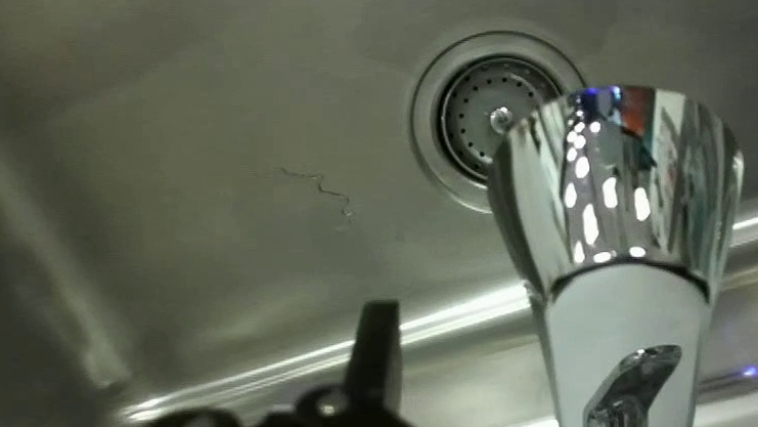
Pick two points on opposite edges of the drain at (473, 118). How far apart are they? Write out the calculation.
True size ≈ 11.0 cm
Opposite edges: (430, 175), (534, 38)
Size in the image = √((534 − 430)² + (175 − 38)²) = 172 px
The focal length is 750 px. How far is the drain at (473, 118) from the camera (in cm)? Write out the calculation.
Distance from the camera = focal length × true size ÷ size in the image = 750 × 11.0 ÷ 172 = 48.0 cm
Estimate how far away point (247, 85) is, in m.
0.48
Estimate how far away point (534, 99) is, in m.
0.47
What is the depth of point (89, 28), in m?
0.47
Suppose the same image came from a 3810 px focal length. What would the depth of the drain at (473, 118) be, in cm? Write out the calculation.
Distance from the camera = focal length × true size ÷ size in the image = 3810 × 11.0 ÷ 172 = 243.7 cm
